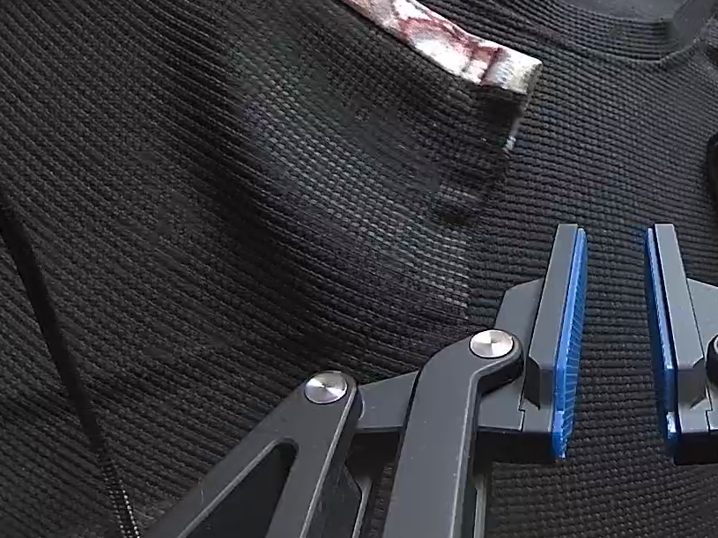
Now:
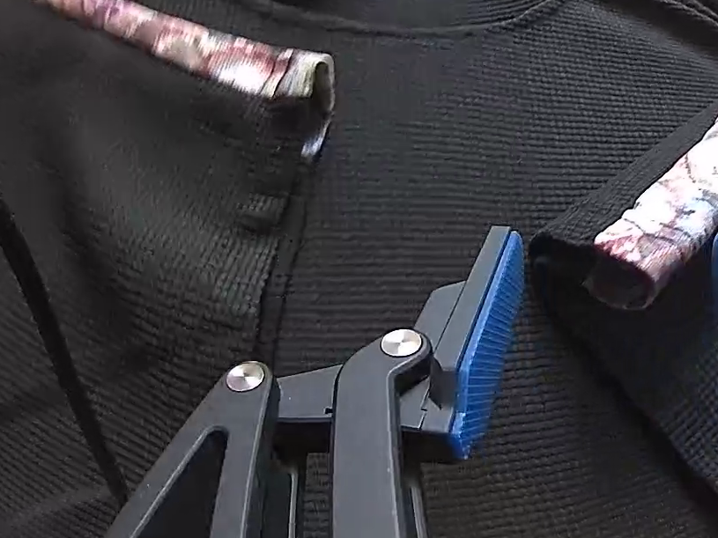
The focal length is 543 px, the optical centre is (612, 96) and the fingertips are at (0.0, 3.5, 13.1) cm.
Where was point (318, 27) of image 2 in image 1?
[507, 23]
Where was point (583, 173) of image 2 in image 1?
[696, 215]
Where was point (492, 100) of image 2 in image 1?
[639, 131]
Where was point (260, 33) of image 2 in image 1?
[450, 10]
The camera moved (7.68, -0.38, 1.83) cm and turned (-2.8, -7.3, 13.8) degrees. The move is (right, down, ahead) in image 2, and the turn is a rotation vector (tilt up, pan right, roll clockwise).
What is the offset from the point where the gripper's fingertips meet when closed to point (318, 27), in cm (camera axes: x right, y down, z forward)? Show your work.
In image 1: (507, 23)
Lens distortion: too large to triangulate
Estimated depth ~ 15.5 cm
Right of the camera ~ -9.4 cm
Down from the camera ~ -2.2 cm
From the fingertips = (right, down, depth) - fingertips = (-9.4, -2.2, 15.5) - (0.0, 3.5, 13.1) = (-9.4, -5.7, 2.4) cm
Between the fingers? no
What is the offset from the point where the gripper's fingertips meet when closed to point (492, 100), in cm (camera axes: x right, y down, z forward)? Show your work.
In image 1: (639, 131)
Lens distortion: small
Corrected for the turn = (639, 131) rotated by (2.8, 7.3, -13.8) degrees = (713, 89)
Disparity in x = 713 - 492 = 221 px
Pixels from centre = 713 - 612 = 101 px
Depth = (focal length * move right - pixels from centre * move ahead) / disparity = (543 * 7.68 - 101 * 1.83) / 221 = (4170.24 - 184.83) / 221 = 3985.41 / 221 = 18.0 cm
Right of the camera = (x - centre x) * depth / focal length = (492 - 612) * 18.0 / 543 = -4.0 cm
Down from the camera = (y - centre y) * depth / focal length = (100 - 96) * 18.0 / 543 = 0.1 cm
From the fingertips = (right, down, depth) - fingertips = (-4.0, 0.1, 18.0) - (0.0, 3.5, 13.1) = (-4.0, -3.4, 4.9) cm
Between the fingers? no
